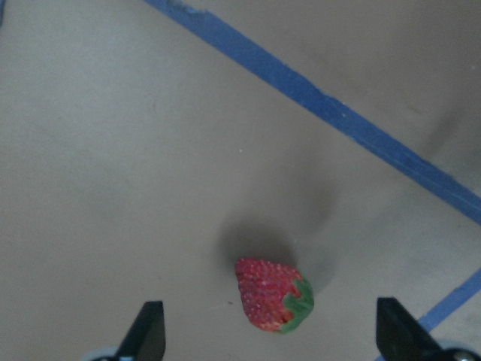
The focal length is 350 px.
To face the strawberry head-on, the hand should translate 0 centimetres right and 1 centimetre up.
